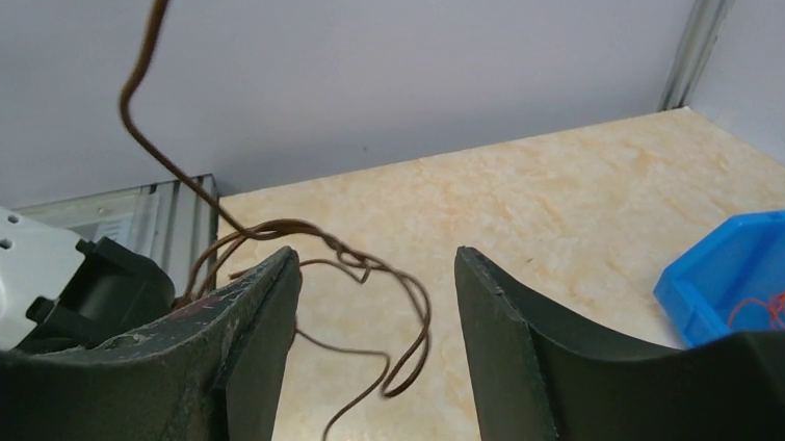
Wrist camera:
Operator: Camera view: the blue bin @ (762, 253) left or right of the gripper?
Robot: Going by the photo, right.
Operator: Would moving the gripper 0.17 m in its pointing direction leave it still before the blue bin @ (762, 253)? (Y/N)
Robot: N
